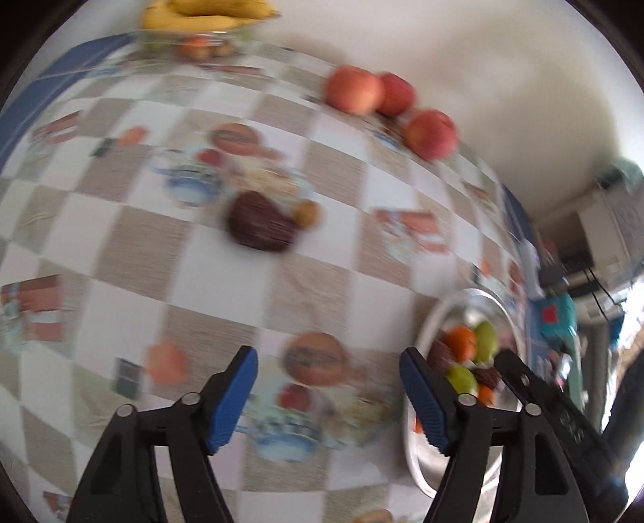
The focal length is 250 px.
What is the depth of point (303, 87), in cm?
25.2
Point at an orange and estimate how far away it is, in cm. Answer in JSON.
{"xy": [461, 340], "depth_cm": 20.8}
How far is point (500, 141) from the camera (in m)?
0.37
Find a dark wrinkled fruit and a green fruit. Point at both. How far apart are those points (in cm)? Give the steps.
Dark wrinkled fruit: at (258, 225), depth ≈ 14.9 cm
Green fruit: at (486, 334), depth ≈ 22.1 cm
Gap across the image ≈ 23.4 cm
Depth gap = 22.1 − 14.9 = 7.2 cm
Total distance = √(gap across the image² + depth gap²) = √(23.4² + 7.2²) = 24.5 cm
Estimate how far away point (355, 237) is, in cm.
21.2
